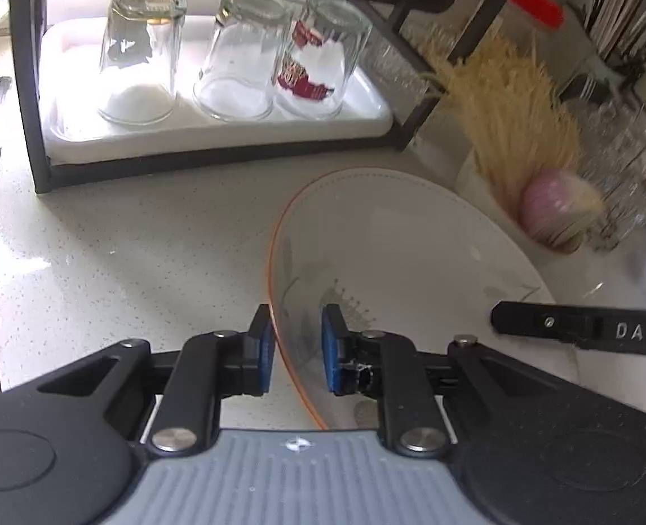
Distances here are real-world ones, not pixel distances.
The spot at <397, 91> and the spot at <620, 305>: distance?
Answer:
Around 35.3 centimetres.
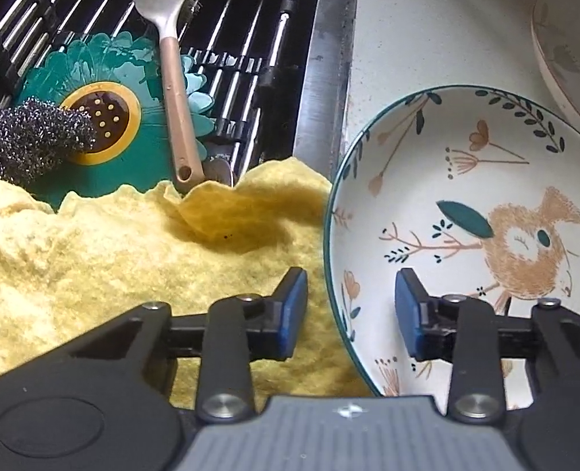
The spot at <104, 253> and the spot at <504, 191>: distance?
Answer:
Around 19.7 centimetres.
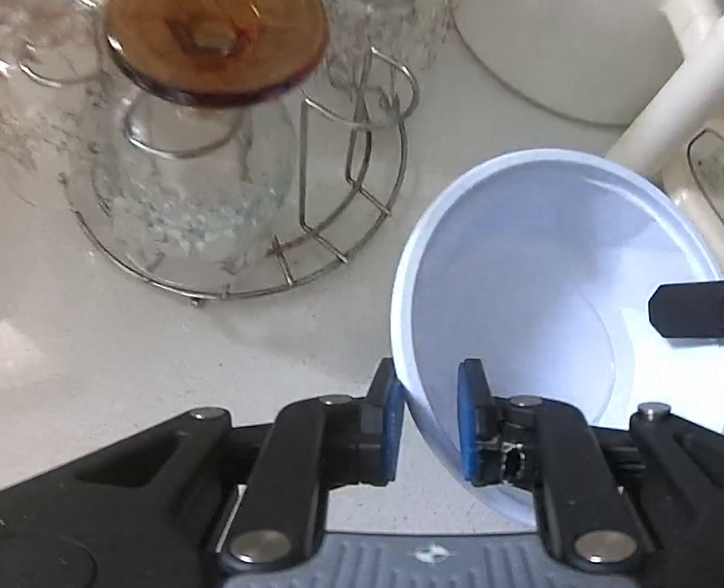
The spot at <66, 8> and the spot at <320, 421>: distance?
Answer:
Around 13.9 centimetres.
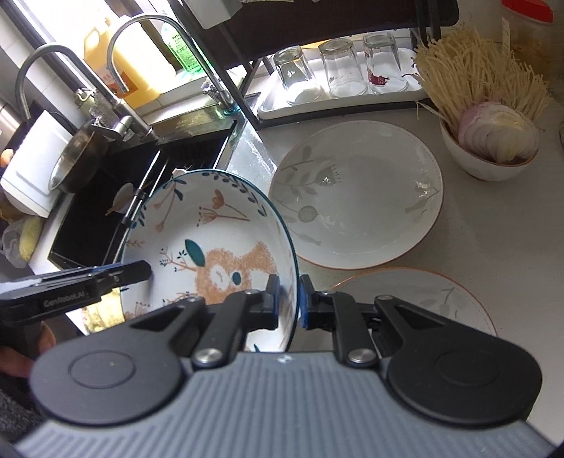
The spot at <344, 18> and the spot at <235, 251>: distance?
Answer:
Around 34.2 centimetres.
